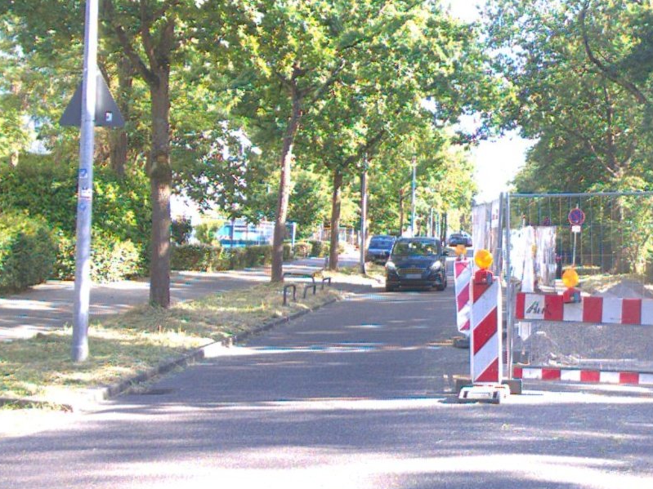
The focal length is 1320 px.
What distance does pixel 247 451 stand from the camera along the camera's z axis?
1010 cm

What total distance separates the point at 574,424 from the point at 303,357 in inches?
301

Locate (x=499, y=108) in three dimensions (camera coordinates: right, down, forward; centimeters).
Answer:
(645, -485, 4885)

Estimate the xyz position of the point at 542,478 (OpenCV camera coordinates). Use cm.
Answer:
(140, 146, 851)

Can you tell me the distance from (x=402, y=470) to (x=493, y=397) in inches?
157

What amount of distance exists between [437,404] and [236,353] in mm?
6973

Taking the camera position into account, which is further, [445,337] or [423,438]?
[445,337]

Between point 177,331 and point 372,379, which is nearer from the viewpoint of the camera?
point 372,379

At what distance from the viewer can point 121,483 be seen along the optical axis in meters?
8.90

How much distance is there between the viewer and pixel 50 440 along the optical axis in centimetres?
1113

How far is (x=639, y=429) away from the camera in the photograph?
10.9 metres

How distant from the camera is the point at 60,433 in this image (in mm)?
11584

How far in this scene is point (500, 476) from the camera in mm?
8635

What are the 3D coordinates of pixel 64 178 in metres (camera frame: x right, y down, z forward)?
(-7.14, -1.75, 37.51)

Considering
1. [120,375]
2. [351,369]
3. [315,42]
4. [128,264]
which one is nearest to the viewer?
[120,375]

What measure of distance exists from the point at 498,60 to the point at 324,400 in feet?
130

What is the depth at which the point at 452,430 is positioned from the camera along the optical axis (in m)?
10.8

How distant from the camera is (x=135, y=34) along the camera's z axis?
25.8 m

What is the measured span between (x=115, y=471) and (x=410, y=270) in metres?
32.4

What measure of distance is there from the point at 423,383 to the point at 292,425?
3.46 metres

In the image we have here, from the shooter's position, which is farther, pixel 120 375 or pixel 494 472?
pixel 120 375

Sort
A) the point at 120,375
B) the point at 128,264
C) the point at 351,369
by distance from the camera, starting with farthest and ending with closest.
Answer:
the point at 128,264 → the point at 351,369 → the point at 120,375

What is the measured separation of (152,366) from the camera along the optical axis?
16.3 metres
